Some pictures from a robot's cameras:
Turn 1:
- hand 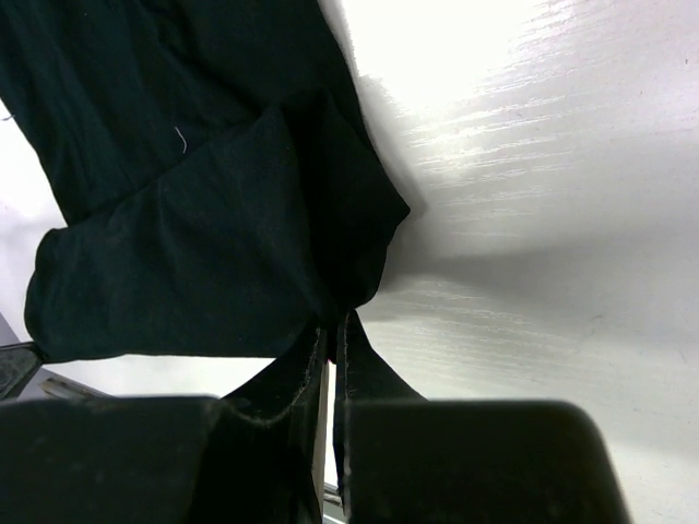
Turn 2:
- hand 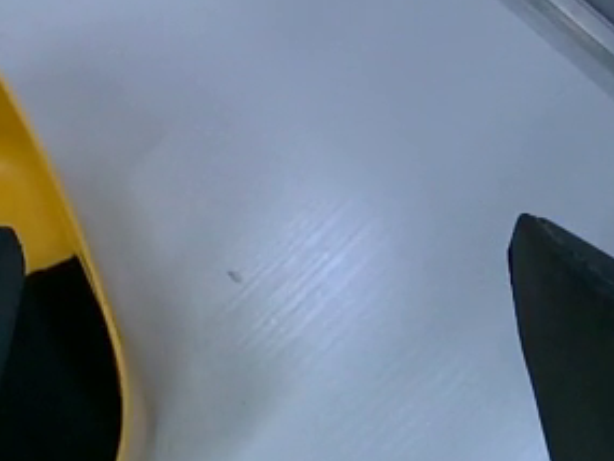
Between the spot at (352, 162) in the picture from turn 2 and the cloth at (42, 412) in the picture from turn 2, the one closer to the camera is the cloth at (42, 412) in the picture from turn 2.
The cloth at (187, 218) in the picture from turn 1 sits 186 millimeters from the camera.
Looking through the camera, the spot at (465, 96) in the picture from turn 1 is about 124 millimeters away.
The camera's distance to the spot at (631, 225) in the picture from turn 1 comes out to 116 millimeters.
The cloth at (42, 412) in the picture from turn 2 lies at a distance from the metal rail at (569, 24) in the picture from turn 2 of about 321 millimeters.
